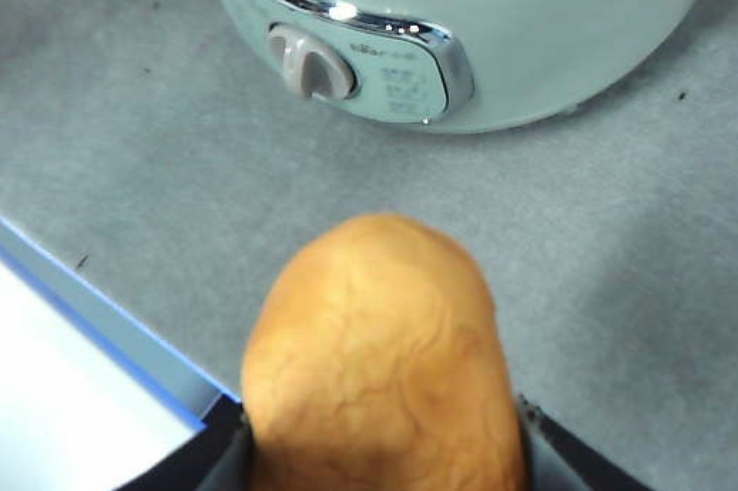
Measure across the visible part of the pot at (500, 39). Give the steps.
Real size: about 18.7 cm
Edges: (250, 44), (660, 44)
Apparent size = 660 - 250 = 410 px
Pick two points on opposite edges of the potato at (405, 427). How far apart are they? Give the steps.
Real size: about 4.7 cm
Edges: (253, 438), (518, 419)
Apparent size = sqrt((518 - 253)^2 + (438 - 419)^2) = 266 px
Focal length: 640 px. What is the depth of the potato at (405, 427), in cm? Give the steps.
Depth = focal length * real size / apparent size = 640 * 4.7 / 266 = 11.3 cm
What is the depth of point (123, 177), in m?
0.372
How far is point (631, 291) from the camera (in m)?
0.314
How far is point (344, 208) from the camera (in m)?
0.347
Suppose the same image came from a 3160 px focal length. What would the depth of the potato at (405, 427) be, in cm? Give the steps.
Depth = focal length * real size / apparent size = 3160 * 4.7 / 266 = 55.8 cm
